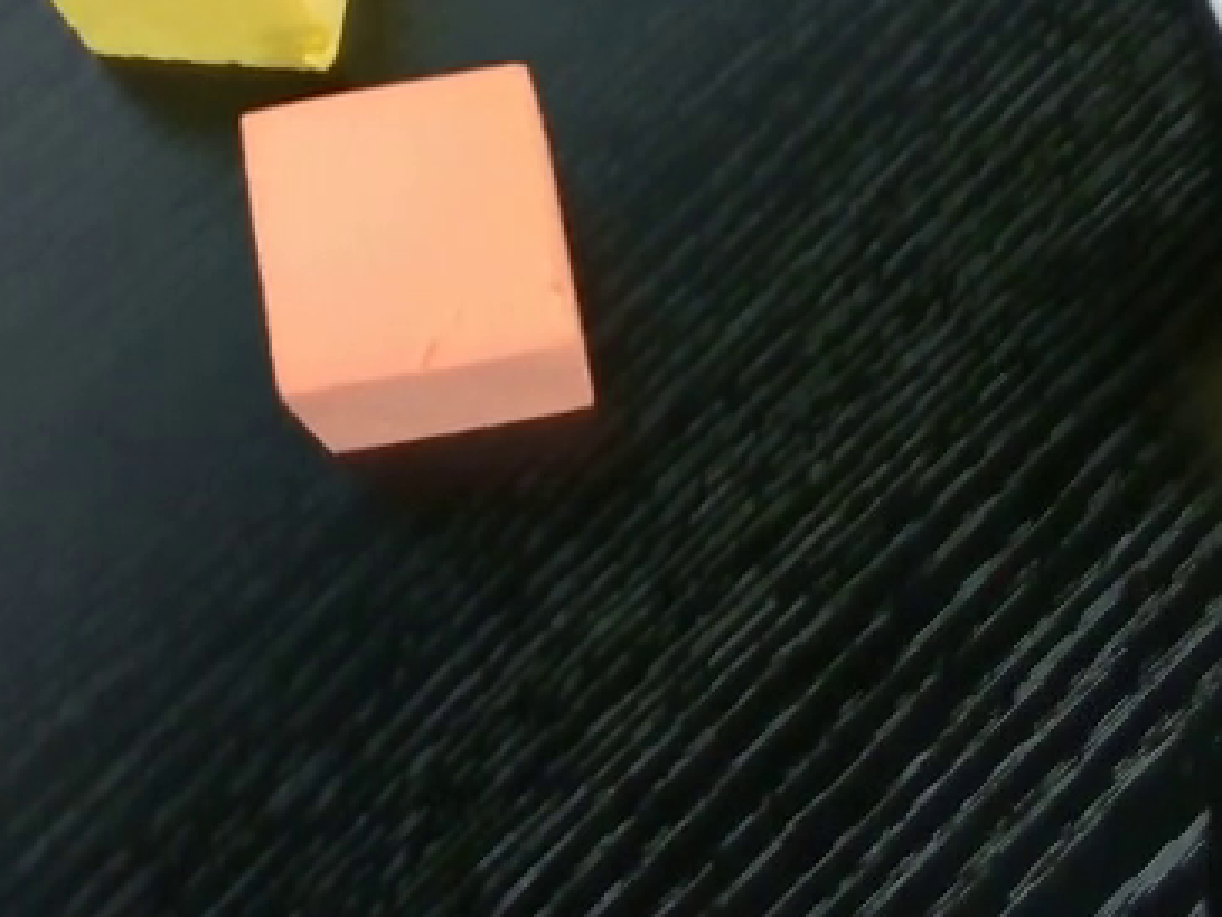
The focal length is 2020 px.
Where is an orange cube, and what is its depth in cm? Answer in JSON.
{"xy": [404, 203], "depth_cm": 23.5}
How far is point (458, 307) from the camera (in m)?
0.232
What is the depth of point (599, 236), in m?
0.271
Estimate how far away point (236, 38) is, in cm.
27.2
